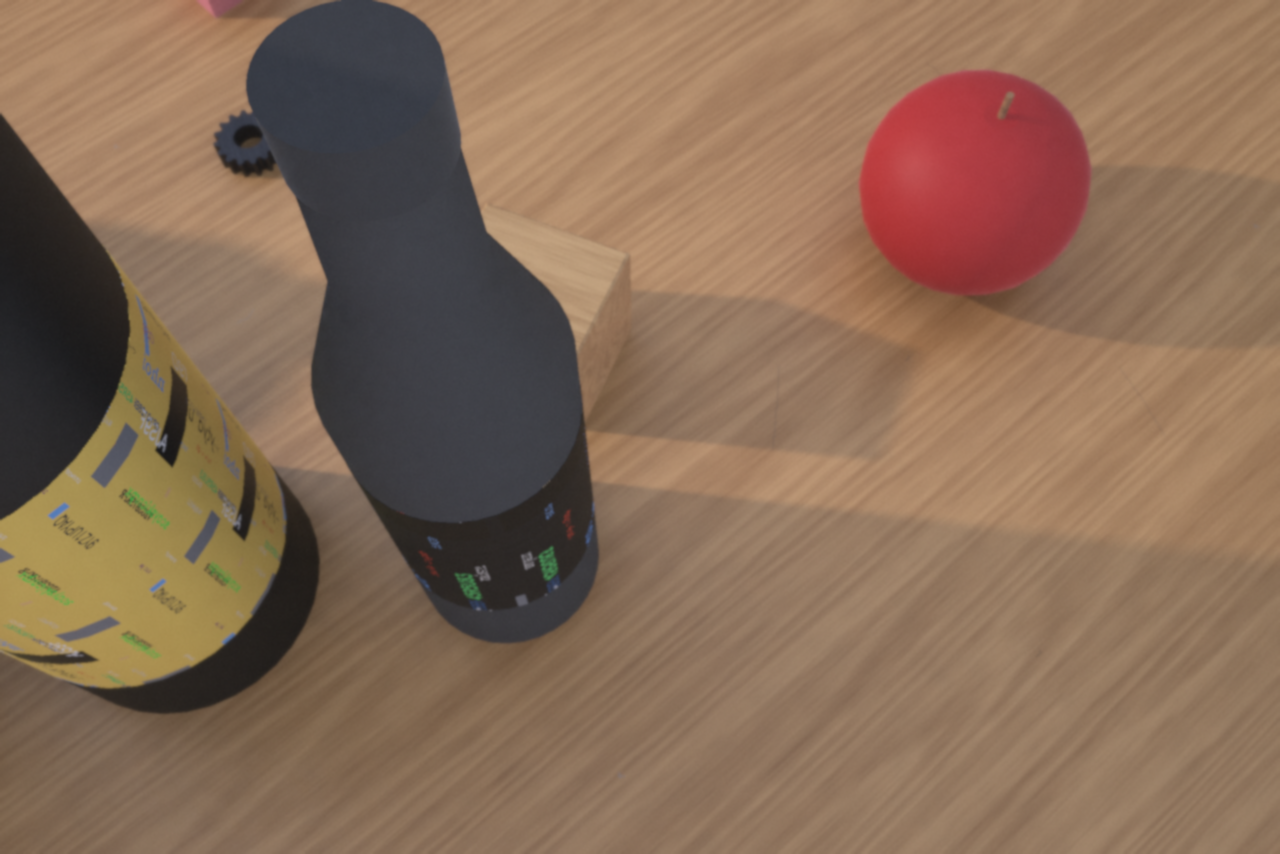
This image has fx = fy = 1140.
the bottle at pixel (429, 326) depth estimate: 21.2 cm
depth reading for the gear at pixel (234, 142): 44.6 cm
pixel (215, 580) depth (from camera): 30.3 cm
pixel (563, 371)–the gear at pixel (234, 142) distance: 26.3 cm
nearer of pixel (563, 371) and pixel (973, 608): pixel (563, 371)
